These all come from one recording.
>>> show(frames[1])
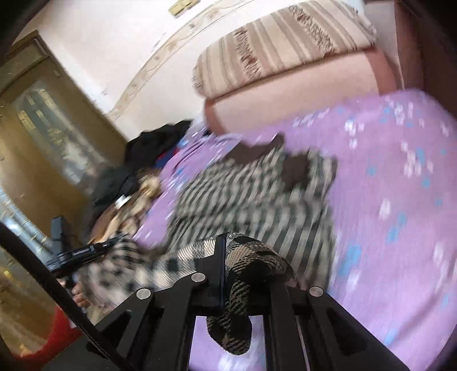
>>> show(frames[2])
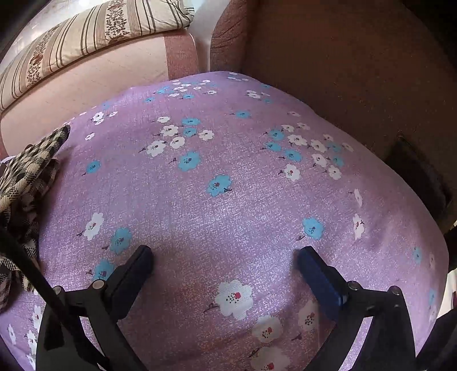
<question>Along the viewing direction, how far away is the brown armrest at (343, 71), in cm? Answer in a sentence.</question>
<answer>The depth at the brown armrest at (343, 71) is 22 cm.</answer>
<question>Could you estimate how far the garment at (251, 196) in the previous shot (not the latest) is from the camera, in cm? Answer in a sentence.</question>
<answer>The camera sees the garment at (251, 196) in the previous shot (not the latest) at a depth of 34 cm.</answer>
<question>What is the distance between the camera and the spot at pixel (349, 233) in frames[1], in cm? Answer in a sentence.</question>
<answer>The spot at pixel (349, 233) in frames[1] appears at a camera distance of 21 cm.</answer>
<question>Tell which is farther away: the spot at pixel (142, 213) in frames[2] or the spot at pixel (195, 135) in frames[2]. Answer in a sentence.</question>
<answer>Between the spot at pixel (142, 213) in frames[2] and the spot at pixel (195, 135) in frames[2], the object deeper in the scene is the spot at pixel (195, 135) in frames[2].</answer>
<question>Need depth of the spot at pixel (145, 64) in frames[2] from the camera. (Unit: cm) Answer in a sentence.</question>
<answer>The depth at the spot at pixel (145, 64) in frames[2] is 34 cm.</answer>
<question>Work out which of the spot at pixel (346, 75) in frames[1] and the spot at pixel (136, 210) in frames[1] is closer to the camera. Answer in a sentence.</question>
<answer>Of the spot at pixel (136, 210) in frames[1] and the spot at pixel (346, 75) in frames[1], the one nearer the lens is the spot at pixel (346, 75) in frames[1].</answer>
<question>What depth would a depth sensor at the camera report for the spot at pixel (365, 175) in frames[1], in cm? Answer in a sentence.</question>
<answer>Seen from the camera, the spot at pixel (365, 175) in frames[1] lies at a depth of 25 cm.</answer>
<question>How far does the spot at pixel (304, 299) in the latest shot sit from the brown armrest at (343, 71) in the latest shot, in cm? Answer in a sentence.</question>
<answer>The distance of the brown armrest at (343, 71) in the latest shot from the spot at pixel (304, 299) in the latest shot is about 39 cm.</answer>
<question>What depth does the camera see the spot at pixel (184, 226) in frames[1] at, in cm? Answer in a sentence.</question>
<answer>The image puts the spot at pixel (184, 226) in frames[1] at a depth of 45 cm.</answer>
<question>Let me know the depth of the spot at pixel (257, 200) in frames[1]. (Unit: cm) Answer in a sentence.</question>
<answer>From where the picture was taken, the spot at pixel (257, 200) in frames[1] is about 32 cm away.</answer>
